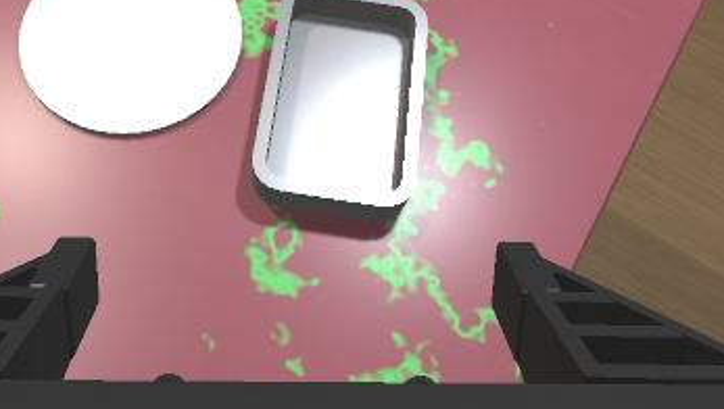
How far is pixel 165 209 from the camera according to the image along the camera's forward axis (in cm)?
33.1

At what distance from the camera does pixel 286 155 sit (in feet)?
1.125

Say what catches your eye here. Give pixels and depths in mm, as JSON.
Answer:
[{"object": "tray", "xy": [343, 103], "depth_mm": 355}, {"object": "coaster", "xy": [130, 40], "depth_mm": 350}]

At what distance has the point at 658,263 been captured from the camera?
3.914 feet

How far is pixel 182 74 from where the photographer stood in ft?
1.141

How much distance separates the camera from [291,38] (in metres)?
0.362

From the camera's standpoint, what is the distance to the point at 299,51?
1.184 ft
